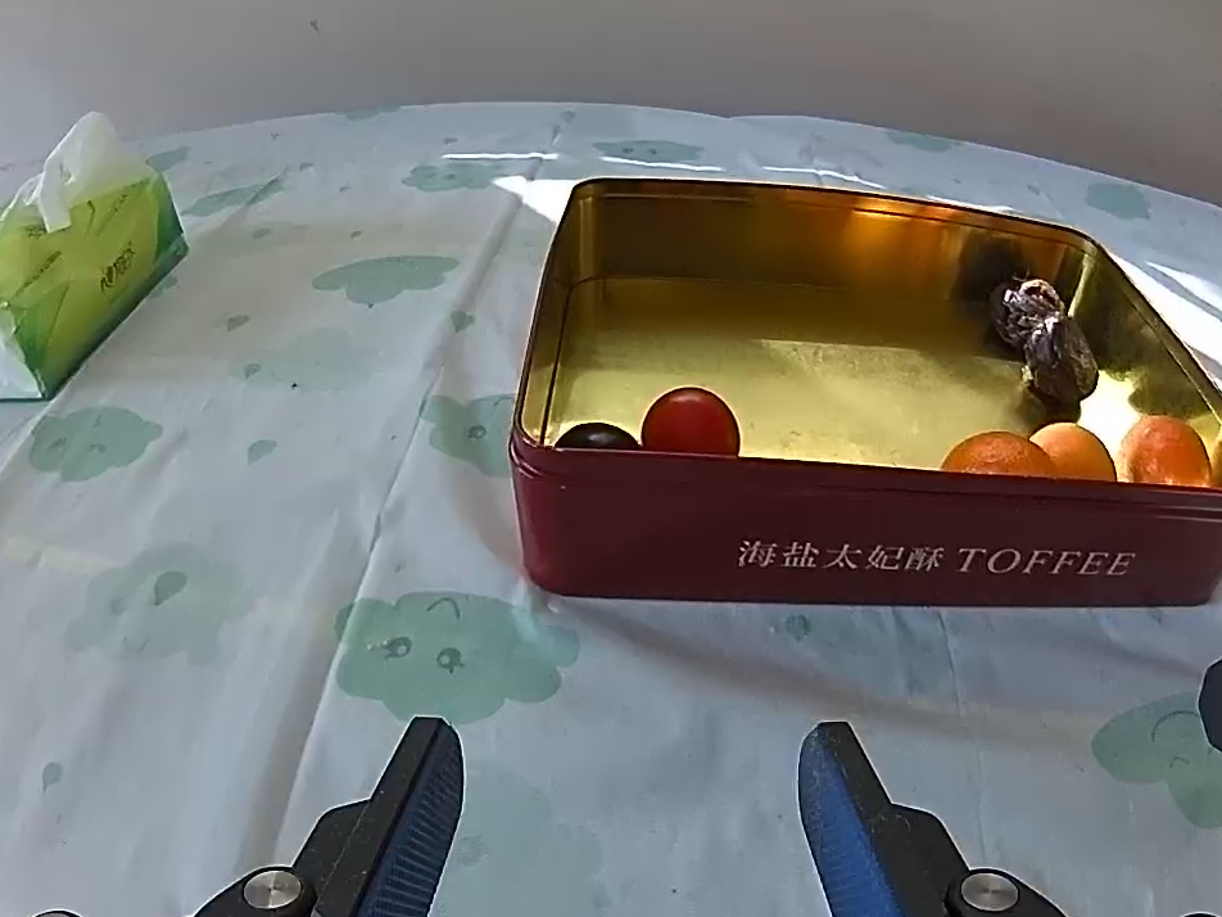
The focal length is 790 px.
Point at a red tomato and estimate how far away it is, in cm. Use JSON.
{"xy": [689, 423], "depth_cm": 23.2}
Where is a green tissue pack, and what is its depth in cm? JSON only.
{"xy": [91, 231], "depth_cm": 29.8}
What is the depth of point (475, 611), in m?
0.215
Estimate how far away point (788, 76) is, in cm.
59.2
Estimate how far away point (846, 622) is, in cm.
21.4
